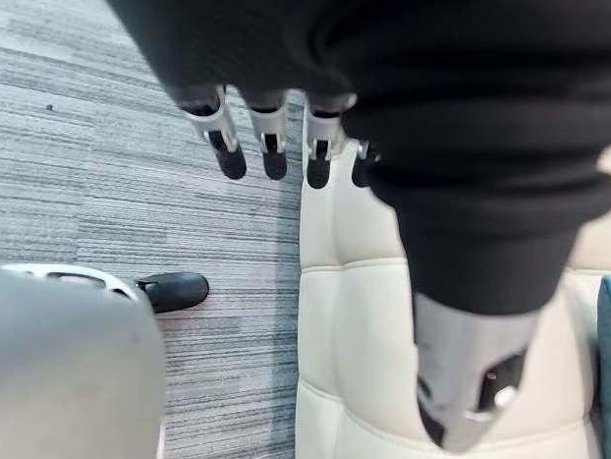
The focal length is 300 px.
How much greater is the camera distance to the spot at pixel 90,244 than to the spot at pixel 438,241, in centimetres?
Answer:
46 cm more distance.
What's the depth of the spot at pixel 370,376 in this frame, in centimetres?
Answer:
35 cm or so.
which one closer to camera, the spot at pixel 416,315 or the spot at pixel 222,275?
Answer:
The spot at pixel 416,315 is in front.
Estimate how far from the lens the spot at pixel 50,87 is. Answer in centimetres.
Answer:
Approximately 54 cm.
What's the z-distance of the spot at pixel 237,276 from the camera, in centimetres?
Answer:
Looks like 59 cm.
